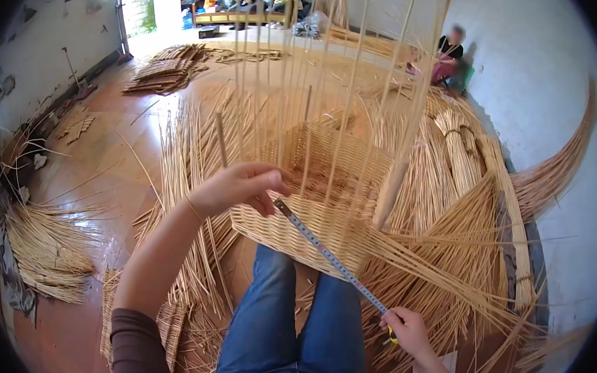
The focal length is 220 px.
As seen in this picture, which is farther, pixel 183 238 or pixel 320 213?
pixel 320 213

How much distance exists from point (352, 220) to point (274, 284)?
0.25 m

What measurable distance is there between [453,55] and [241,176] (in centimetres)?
397.6

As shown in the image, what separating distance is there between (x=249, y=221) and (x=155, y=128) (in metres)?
1.27

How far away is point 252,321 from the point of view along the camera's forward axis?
1.374 feet

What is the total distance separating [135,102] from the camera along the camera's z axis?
1.43 metres

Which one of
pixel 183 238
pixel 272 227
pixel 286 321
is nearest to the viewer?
pixel 183 238

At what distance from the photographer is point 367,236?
1.410ft

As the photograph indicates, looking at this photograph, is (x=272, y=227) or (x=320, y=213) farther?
(x=272, y=227)

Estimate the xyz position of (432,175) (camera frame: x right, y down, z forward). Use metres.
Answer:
(0.915, -0.071, 1.266)

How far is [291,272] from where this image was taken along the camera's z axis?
55.5 cm

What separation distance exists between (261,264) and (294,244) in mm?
116

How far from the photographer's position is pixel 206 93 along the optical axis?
1579 mm

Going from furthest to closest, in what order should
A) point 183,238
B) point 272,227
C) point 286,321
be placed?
point 272,227 > point 286,321 > point 183,238

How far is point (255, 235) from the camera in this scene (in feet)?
2.05

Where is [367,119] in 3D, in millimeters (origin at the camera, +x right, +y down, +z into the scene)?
(553, -532, 1588)

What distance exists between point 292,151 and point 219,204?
700 millimetres

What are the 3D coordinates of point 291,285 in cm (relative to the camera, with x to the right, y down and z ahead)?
(-1.9, 27.0, 53.8)

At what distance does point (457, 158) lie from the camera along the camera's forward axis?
141.2 centimetres

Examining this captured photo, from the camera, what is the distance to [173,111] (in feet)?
4.62

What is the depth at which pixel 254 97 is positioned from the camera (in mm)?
1622

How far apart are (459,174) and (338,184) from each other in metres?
1.19
